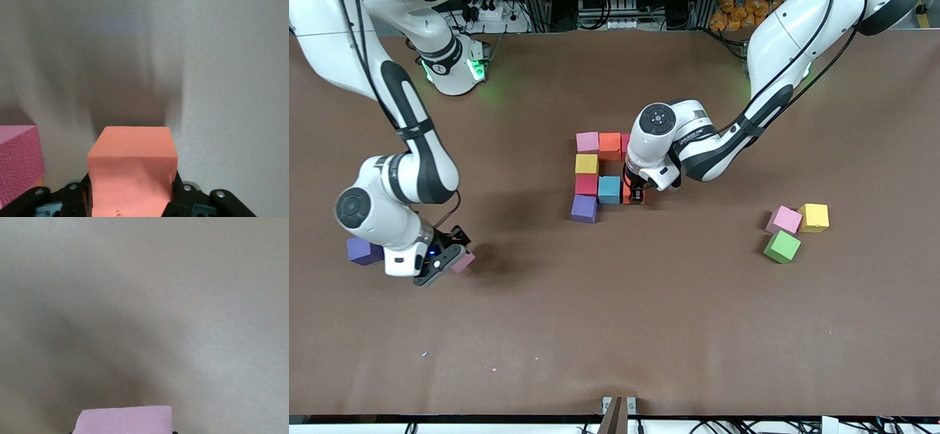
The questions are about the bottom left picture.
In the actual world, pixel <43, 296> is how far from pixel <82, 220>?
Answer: About 7.6 centimeters
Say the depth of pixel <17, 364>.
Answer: About 23.7 centimeters
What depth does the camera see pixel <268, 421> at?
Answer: About 22.2 centimeters
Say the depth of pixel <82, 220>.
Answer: About 24.1 centimeters
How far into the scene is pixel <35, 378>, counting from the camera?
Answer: About 23.6 centimeters
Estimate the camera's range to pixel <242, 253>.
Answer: About 23.0 centimeters
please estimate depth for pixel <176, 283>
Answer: About 23.3 centimeters
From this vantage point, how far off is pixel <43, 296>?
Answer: About 23.9 centimeters
